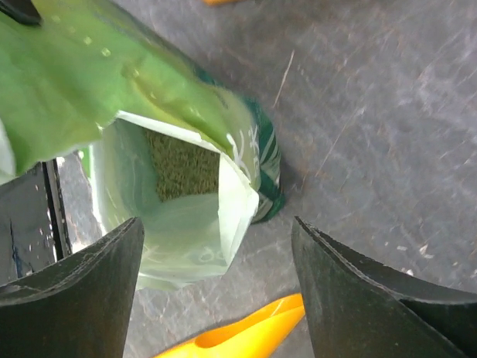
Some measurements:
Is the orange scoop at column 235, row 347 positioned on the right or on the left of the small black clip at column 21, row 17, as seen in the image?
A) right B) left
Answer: A) right
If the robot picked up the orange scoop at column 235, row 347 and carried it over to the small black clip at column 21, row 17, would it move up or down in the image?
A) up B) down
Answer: A) up
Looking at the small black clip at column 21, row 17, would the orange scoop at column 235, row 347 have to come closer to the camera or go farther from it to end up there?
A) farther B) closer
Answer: B) closer
